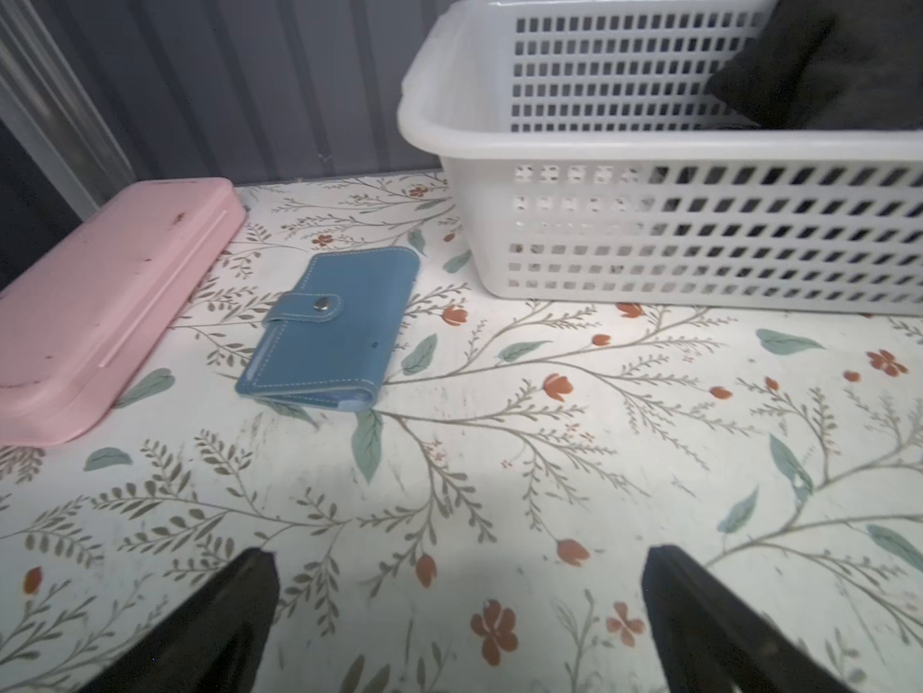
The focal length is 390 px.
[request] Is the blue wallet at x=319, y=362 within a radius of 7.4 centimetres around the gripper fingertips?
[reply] No.
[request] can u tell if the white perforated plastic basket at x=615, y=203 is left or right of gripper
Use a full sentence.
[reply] Relative to the end effector, the white perforated plastic basket falls on the right.
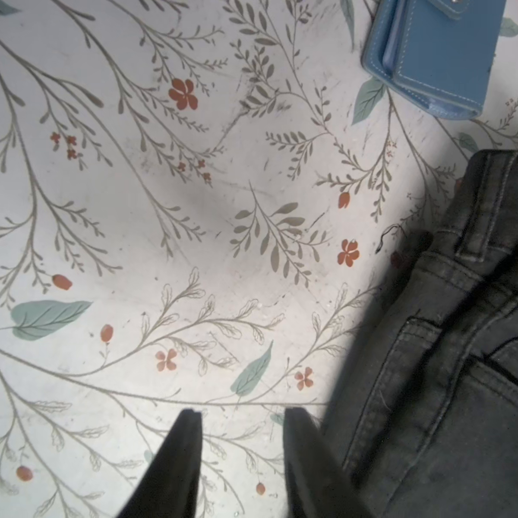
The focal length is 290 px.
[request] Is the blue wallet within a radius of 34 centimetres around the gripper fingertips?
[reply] Yes.
